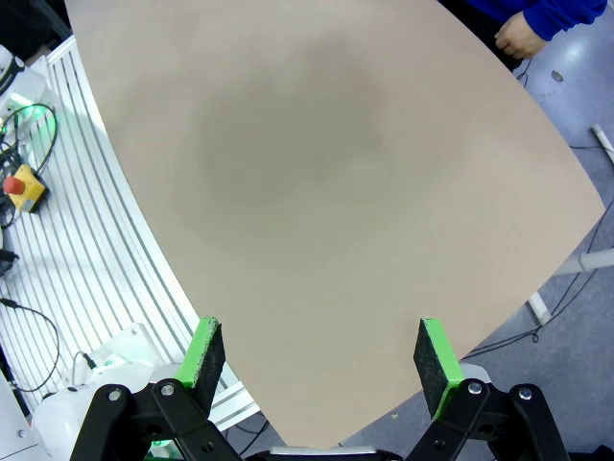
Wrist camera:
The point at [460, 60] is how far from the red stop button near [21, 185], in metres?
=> 0.872
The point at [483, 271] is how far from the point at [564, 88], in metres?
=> 1.816
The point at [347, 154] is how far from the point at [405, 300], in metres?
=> 0.201
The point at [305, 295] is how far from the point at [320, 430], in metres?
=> 0.174
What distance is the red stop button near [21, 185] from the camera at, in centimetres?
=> 54.9
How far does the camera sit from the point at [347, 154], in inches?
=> 17.5
